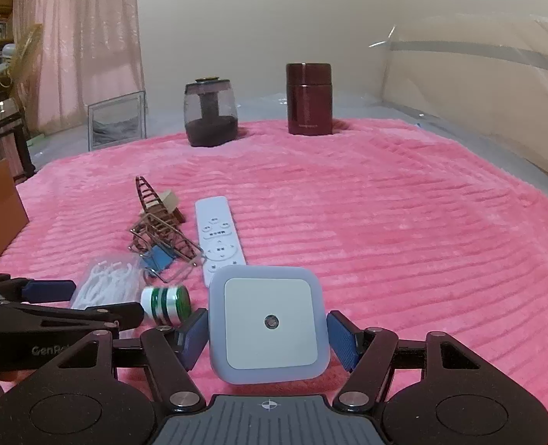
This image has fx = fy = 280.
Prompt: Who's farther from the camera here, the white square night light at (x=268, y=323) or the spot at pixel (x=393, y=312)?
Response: the spot at pixel (x=393, y=312)

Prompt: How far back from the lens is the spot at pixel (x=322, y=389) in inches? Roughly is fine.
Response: around 6 inches

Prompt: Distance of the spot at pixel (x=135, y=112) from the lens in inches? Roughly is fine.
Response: around 31 inches

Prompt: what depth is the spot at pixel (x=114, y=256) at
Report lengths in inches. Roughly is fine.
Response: around 10 inches

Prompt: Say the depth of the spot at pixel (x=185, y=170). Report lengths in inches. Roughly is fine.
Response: around 18 inches

